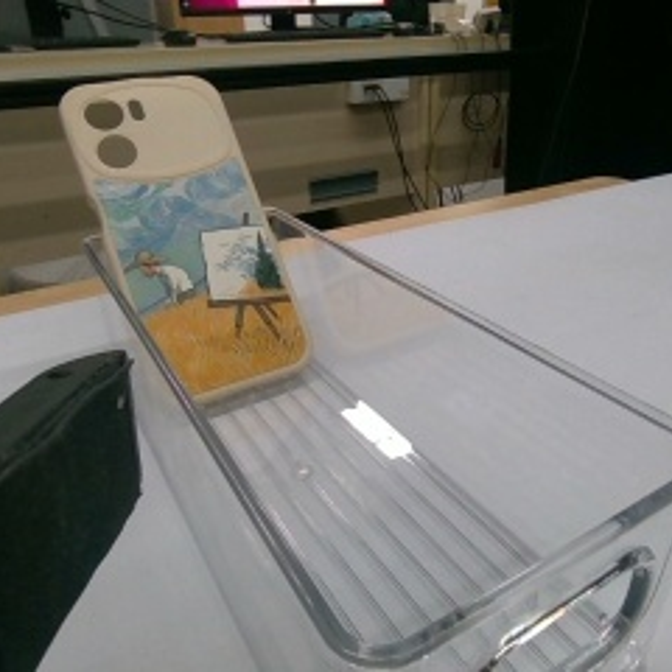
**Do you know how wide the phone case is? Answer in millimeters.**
I'd say 77 mm.

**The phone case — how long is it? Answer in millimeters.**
Roughly 166 mm.

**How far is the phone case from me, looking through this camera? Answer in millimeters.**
I'd estimate 301 mm.

